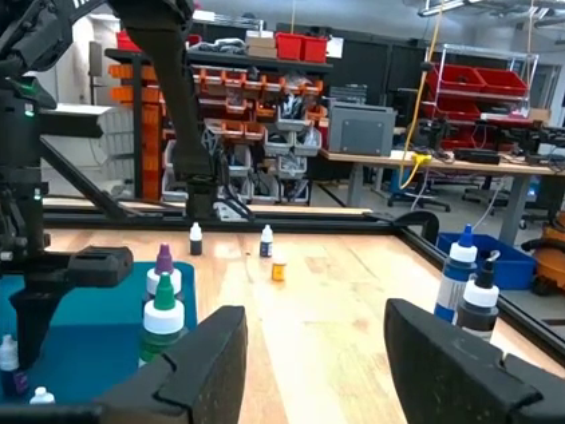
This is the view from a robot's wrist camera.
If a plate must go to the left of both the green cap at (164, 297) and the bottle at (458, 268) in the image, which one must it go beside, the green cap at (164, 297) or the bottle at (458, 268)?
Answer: The green cap.
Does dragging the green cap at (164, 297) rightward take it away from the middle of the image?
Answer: No.
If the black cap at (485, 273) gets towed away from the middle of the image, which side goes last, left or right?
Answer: Left.
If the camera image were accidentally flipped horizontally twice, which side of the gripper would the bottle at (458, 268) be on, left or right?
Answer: Right.
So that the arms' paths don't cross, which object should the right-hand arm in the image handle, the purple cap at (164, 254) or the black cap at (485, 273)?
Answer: The black cap.
